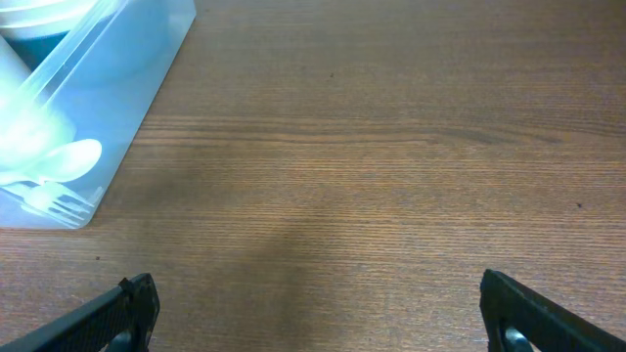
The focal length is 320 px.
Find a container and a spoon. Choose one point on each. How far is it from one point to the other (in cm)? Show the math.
Container: at (83, 98), depth ~ 21.6 cm
Spoon: at (64, 165), depth ~ 20.7 cm
Difference in the image plane ~ 4.7 cm
Depth difference = 21.6 - 20.7 = 0.9 cm
Distance = sqrt(difference in the image plane**2 + depth difference**2) = sqrt(4.7**2 + 0.9**2) = 4.8 cm
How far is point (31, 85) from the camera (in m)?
0.177
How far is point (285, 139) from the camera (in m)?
0.270
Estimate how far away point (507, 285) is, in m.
0.079
